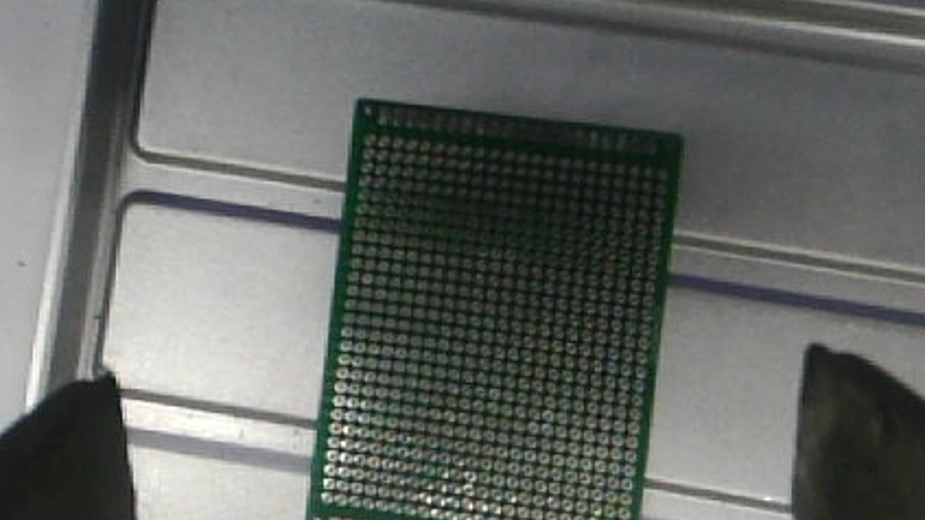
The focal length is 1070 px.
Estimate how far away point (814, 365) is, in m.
0.111
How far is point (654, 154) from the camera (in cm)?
19.4
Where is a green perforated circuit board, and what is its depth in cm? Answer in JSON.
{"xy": [484, 418], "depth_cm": 19.7}
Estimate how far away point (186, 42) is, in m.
0.203
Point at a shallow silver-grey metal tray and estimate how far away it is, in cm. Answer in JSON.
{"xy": [917, 162], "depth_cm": 19.2}
